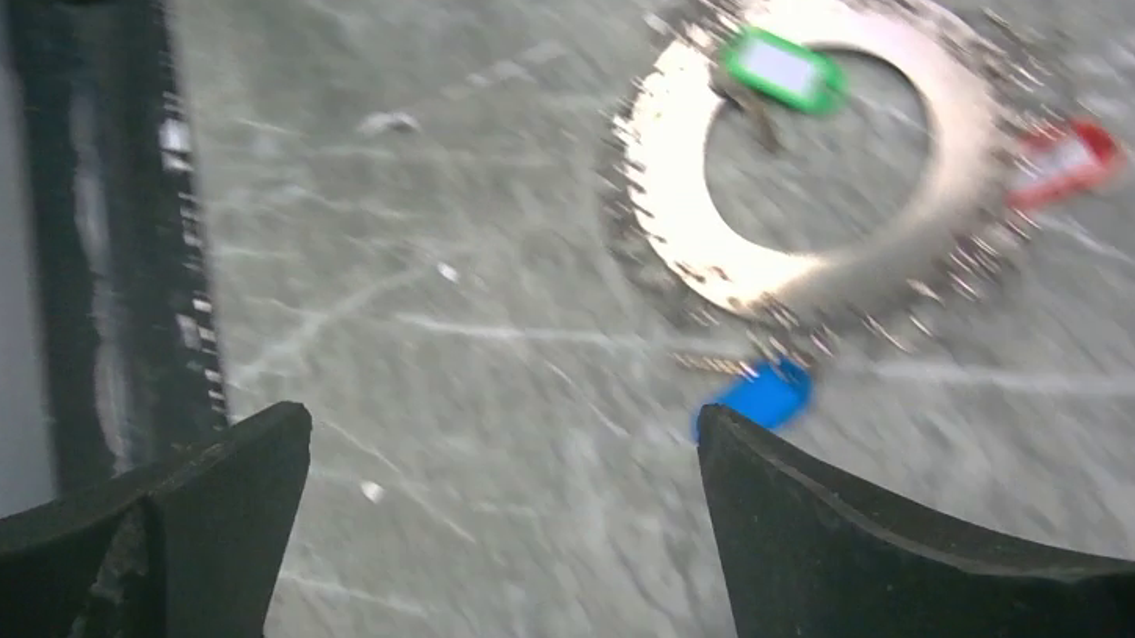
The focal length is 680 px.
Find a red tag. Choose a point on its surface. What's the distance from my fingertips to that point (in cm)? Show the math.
Where the fingertips would meet: at (498, 422), depth ≈ 14.9 cm
Red tag: at (1073, 152), depth ≈ 23.7 cm
Ahead = object depth - fingertip depth = 23.7 - 14.9 = 8.8 cm
Right of the fingertips ≈ 19.9 cm
Down from the fingertips ≈ -8.3 cm
Straight-line distance = √(ahead² + right² + down²) = √(8.8² + 19.9² + (-8.3)²) = 23.3 cm
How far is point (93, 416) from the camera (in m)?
0.37
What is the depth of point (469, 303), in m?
0.31
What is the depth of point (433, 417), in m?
0.31
